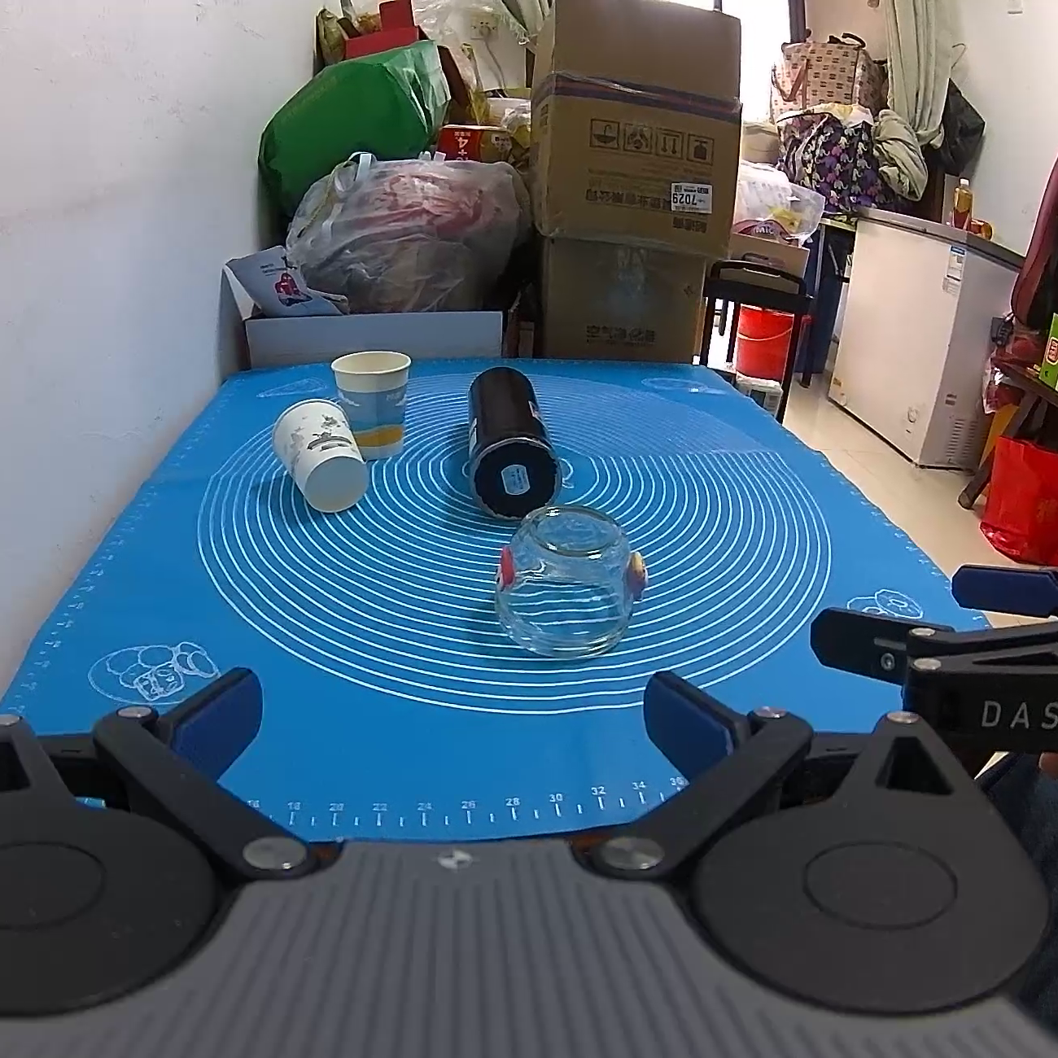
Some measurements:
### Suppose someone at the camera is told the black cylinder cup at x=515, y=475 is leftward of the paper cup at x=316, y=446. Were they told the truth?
no

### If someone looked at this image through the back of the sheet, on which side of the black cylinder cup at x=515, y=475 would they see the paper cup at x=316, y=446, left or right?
right

